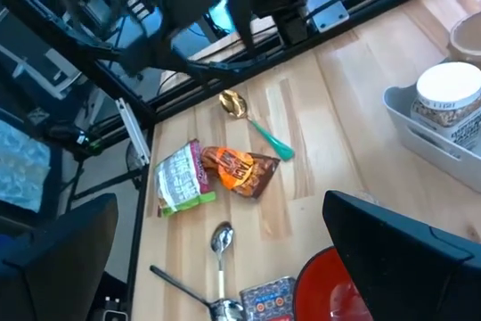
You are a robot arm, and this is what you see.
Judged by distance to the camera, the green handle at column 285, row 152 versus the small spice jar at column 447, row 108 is farther.
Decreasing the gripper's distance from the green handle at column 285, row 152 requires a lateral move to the right.
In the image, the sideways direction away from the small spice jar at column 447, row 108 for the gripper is left.
